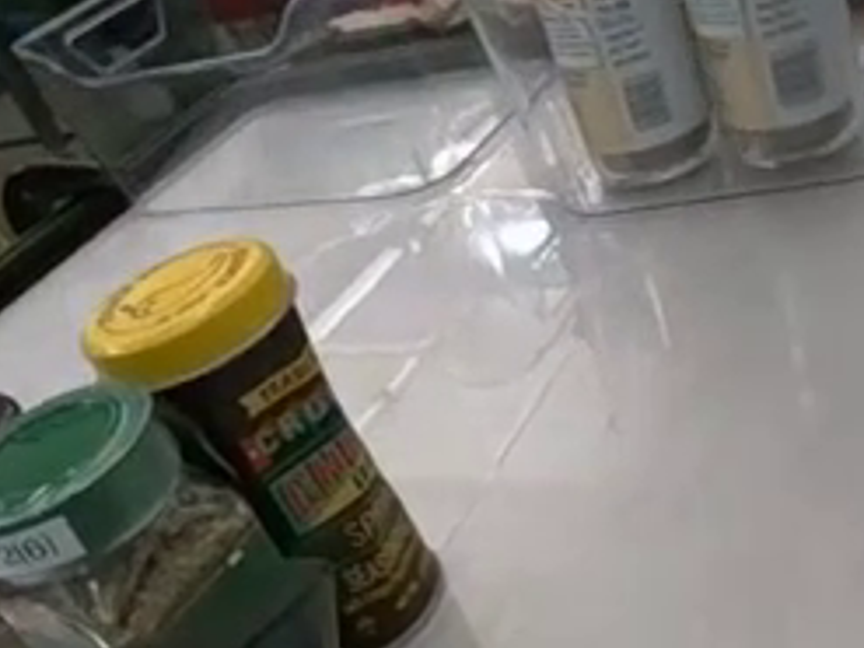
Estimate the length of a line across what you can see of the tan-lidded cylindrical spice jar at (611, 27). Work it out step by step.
Real size ≈ 5.1 cm
Opposite edges: (551, 42), (680, 10)
Size in the image = √((680 - 551)² + (42 - 10)²) = 133 px
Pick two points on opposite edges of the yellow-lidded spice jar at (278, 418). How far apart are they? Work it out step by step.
Real size ≈ 11.4 cm
Opposite edges: (150, 272), (436, 598)
Size in the image = √((436 - 150)² + (598 - 272)²) = 434 px
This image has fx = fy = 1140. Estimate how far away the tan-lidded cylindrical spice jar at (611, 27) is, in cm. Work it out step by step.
Depth = focal length · real size / size in the image = 1140 · 5.1 / 133 = 43.7 cm
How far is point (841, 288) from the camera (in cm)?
38.6
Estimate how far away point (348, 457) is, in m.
0.284
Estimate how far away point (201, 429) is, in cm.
25.7
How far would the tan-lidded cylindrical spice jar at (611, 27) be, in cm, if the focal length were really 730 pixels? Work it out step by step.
Depth = focal length · real size / size in the image = 730 · 5.1 / 133 = 28.0 cm
